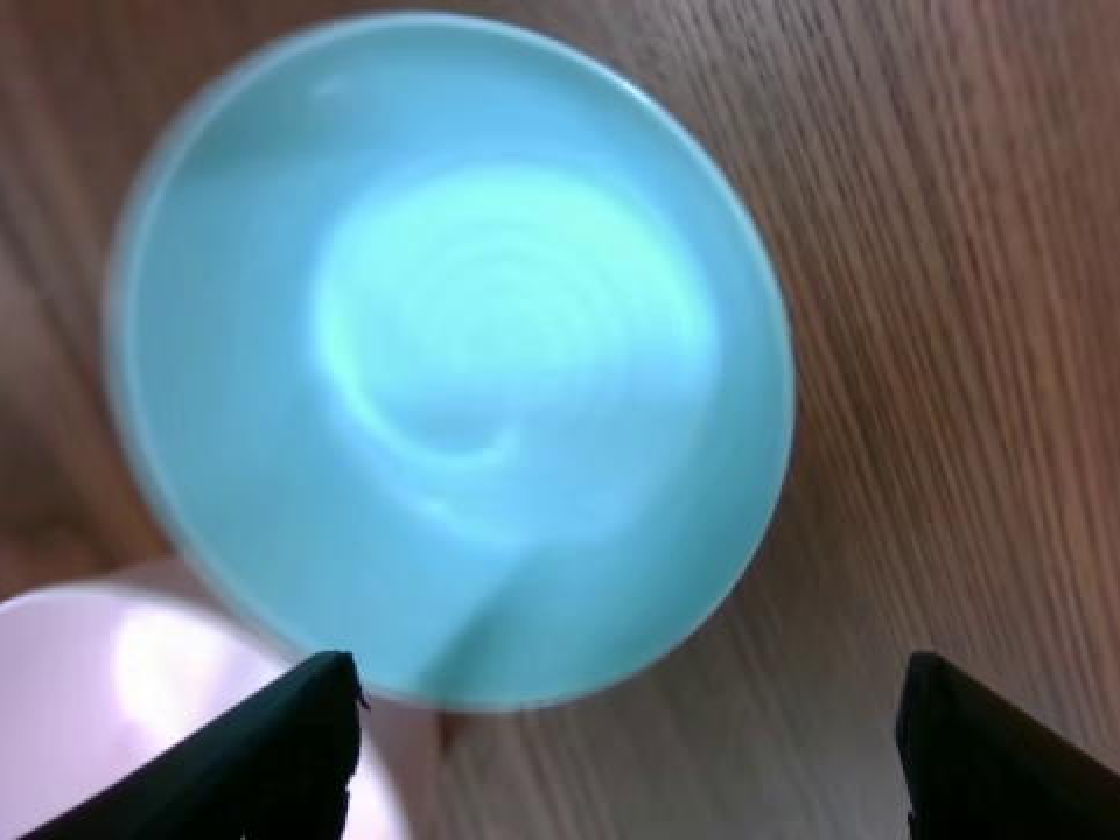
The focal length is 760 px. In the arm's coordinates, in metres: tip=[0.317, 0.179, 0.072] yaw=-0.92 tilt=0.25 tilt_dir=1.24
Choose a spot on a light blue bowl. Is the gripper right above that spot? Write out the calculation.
Light blue bowl: at (453, 353)
Going straight down, the gripper lands at: (679, 477)
Gap right in the picture ≈ -0.054 m
Gap up in the picture ≈ 0.027 m
Picture right, in the arm's axes = (cos(yaw), sin(yaw)) = (cos(-0.92), sin(-0.92)) = (0.606, -0.796)
Picture up, in the arm's axes = (-sin(yaw), cos(yaw)) = (0.796, 0.606)
Move = gap right × picture right + gap up × picture up = -0.054 × (0.606, -0.796) + 0.027 × (0.796, 0.606) = (-0.011, 0.059) m
Target = tip + move = (0.317, 0.179) + (-0.011, 0.059) = (0.306, 0.238) m
Distance to move = √((-0.011)² + 0.059²) = 0.060 m
Lined up (within 0.02 m)? 0.060 ≥ 0.02, so no
